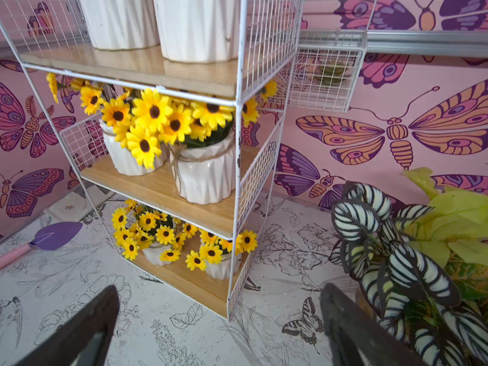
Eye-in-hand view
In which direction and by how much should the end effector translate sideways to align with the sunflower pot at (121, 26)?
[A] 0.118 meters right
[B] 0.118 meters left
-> B
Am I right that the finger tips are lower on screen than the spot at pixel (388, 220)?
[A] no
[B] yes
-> B
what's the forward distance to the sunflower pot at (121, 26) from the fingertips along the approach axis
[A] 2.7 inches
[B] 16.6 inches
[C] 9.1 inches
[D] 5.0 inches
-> C
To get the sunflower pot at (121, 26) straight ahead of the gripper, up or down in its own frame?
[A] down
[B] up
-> B
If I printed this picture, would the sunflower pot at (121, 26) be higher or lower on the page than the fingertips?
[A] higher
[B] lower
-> A
